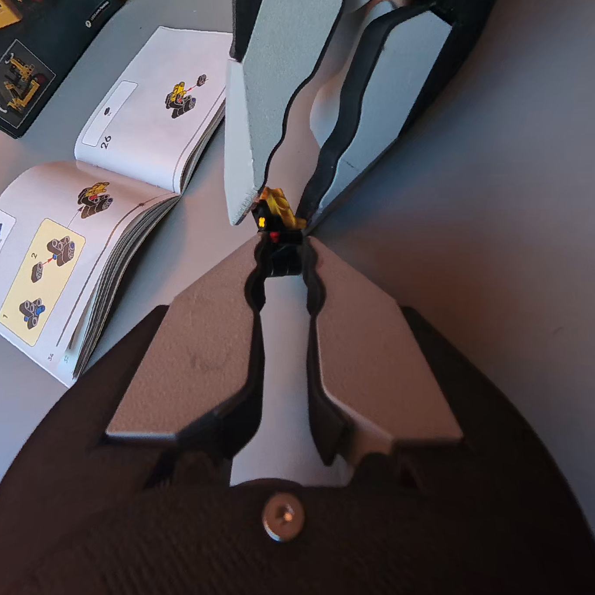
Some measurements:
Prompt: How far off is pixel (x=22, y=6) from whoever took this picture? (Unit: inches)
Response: It's about 8.8 in away.

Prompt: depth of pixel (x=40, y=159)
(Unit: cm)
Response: About 24.7 cm.

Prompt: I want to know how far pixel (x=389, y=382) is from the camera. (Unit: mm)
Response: Its depth is about 76 mm.

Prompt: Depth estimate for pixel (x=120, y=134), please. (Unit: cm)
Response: It's roughly 21.6 cm from the lens.

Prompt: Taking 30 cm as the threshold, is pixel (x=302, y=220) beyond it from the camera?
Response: Nope

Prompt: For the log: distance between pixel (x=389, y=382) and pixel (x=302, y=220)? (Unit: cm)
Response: Roughly 9.4 cm.

